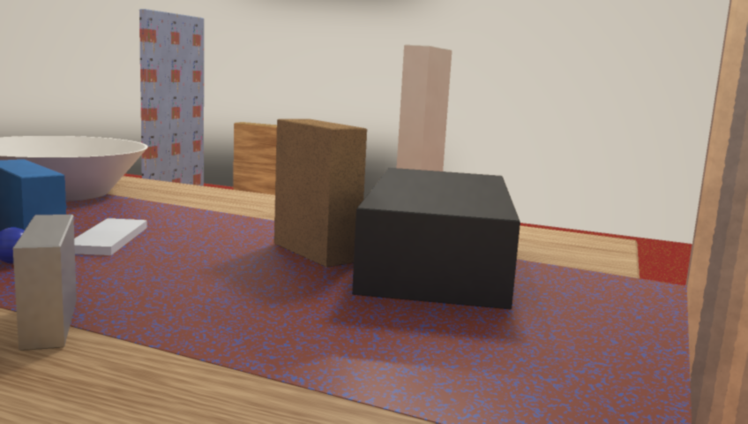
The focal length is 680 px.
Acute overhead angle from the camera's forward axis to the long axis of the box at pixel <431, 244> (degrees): 7 deg
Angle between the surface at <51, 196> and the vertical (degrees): 0 deg
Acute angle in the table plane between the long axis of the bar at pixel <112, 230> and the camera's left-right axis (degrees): 88 deg
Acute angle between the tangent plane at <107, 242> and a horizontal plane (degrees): 1 deg
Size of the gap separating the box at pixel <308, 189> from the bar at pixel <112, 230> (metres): 0.117 m
